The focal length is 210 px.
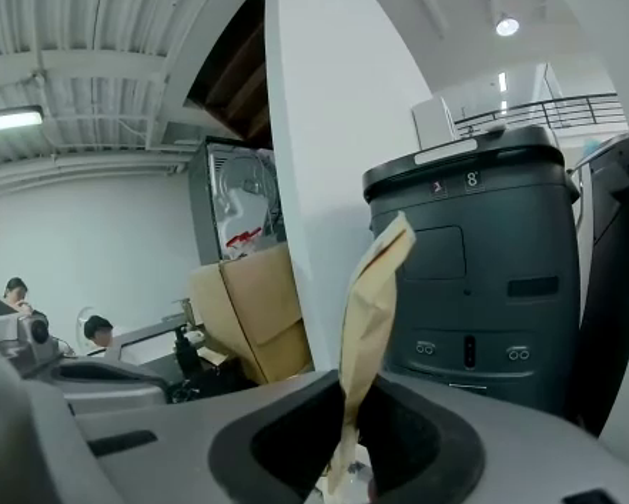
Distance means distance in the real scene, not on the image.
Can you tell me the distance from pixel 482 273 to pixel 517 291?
87 mm

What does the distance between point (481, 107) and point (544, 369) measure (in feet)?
20.10

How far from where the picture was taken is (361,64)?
1.00m

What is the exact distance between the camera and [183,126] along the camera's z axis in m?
2.16

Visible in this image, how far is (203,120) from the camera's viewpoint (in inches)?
81.17

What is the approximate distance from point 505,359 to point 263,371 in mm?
698

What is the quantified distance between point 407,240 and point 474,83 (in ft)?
20.86

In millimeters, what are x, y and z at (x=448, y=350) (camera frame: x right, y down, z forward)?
(329, 249, 441)

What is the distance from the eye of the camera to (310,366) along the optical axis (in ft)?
2.56

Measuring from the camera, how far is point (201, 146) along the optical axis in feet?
4.52

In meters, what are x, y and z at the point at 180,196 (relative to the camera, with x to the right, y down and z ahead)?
(-1.987, -0.816, 2.984)

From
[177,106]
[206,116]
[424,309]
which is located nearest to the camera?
[424,309]

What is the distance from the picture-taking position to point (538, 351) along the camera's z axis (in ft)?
0.96

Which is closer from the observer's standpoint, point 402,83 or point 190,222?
point 402,83

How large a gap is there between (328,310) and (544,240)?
1.989ft

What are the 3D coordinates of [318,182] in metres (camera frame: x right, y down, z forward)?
(0.010, -0.229, 0.694)

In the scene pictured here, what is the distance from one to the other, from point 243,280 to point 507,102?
251.79 inches

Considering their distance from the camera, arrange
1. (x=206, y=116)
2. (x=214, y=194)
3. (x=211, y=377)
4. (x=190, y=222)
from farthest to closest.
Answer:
1. (x=190, y=222)
2. (x=206, y=116)
3. (x=214, y=194)
4. (x=211, y=377)

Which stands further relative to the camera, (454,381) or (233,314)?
(233,314)

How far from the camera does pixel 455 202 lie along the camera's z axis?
1.322 ft

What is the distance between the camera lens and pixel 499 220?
0.34 meters

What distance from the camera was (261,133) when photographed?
2.04 m

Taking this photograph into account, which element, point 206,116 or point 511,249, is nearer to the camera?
point 511,249
